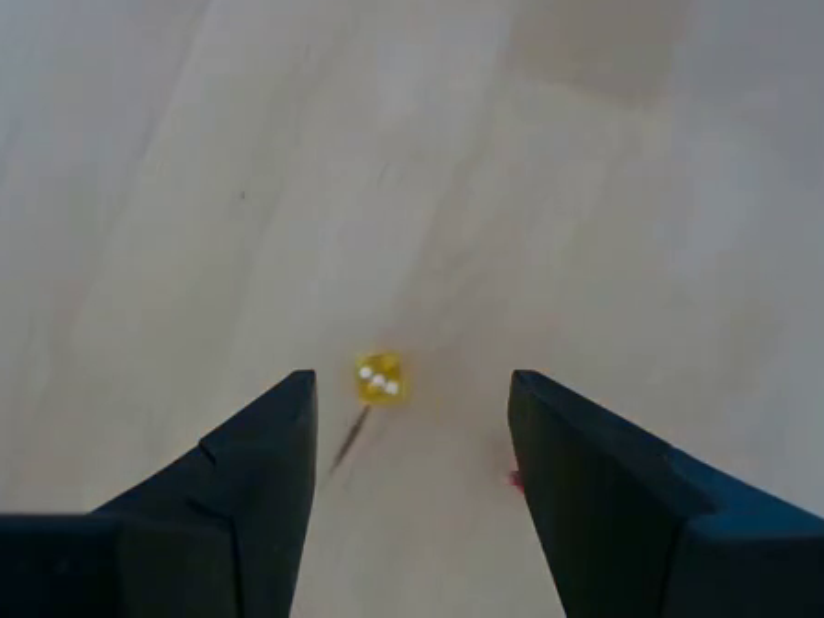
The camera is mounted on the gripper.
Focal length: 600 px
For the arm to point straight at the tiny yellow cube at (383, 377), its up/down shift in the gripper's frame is 4.4 centimetres down.
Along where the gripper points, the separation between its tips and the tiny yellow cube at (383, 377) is 9.0 centimetres.
